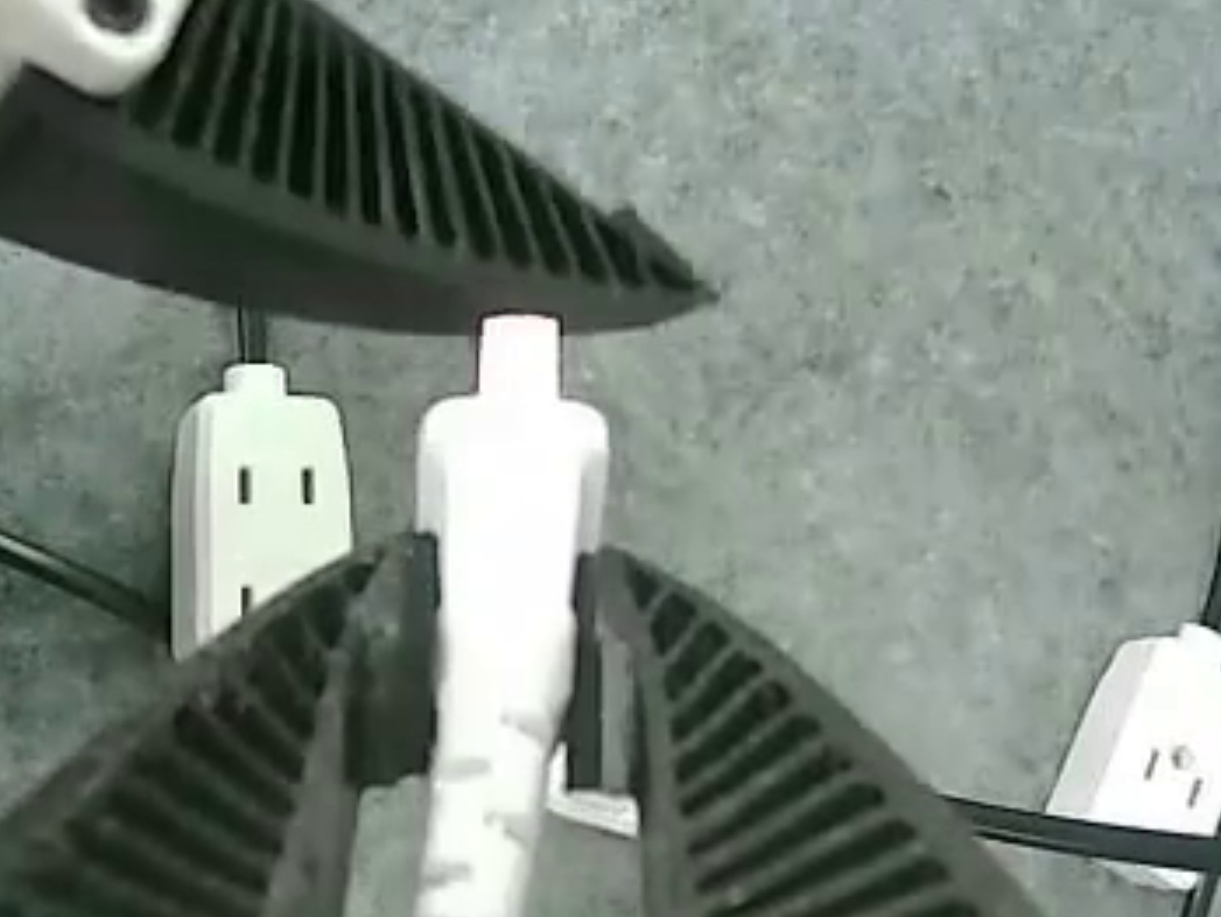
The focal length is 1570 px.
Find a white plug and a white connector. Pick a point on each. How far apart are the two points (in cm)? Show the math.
White plug: at (1159, 740), depth ≈ 34.6 cm
White connector: at (257, 495), depth ≈ 28.9 cm
Difference in the image plane ≈ 19.4 cm
Depth difference = 34.6 − 28.9 = 5.7 cm
Total distance = √(difference in the image plane² + depth difference²) = √(19.4² + 5.7²) = 20.2 cm
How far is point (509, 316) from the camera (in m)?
0.14
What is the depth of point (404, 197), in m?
0.13
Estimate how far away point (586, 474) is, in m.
0.14
